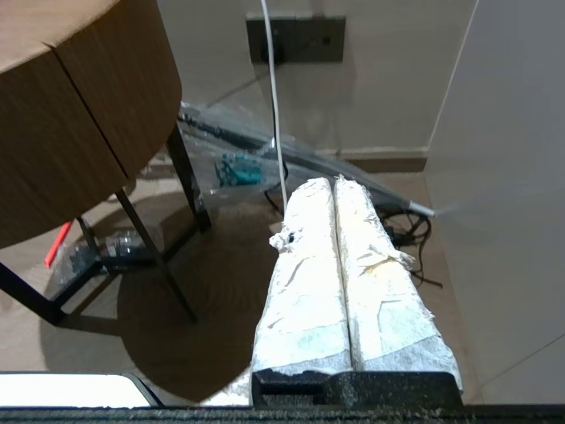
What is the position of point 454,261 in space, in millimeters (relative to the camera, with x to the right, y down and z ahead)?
(351, 102, 756)

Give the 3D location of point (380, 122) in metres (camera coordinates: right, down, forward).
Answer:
(0.222, -0.202, 0.850)

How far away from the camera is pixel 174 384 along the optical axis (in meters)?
0.70

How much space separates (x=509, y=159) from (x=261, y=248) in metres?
0.53

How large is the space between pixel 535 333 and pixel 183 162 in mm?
630

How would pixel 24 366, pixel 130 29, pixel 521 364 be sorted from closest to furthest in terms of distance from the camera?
pixel 130 29 < pixel 521 364 < pixel 24 366

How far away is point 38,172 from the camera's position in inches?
13.16

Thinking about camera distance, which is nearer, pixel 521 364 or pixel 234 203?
pixel 521 364

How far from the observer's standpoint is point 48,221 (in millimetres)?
371

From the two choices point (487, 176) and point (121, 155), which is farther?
point (487, 176)

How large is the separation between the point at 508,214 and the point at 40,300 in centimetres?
82.8

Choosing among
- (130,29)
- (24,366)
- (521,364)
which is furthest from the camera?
(24,366)

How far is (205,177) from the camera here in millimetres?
825

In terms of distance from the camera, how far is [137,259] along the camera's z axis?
83.5cm

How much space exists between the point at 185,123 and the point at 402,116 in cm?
47.9

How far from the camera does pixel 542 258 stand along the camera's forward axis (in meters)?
0.46

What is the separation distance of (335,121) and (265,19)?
11.13 inches

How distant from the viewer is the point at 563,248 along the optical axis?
0.42 m

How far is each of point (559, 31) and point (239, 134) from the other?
588mm

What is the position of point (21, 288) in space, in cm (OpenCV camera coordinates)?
(-45.9, 13.4, 67.5)

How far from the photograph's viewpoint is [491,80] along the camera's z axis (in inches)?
22.95

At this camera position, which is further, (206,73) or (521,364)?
(206,73)

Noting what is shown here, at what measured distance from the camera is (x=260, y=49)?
711 mm
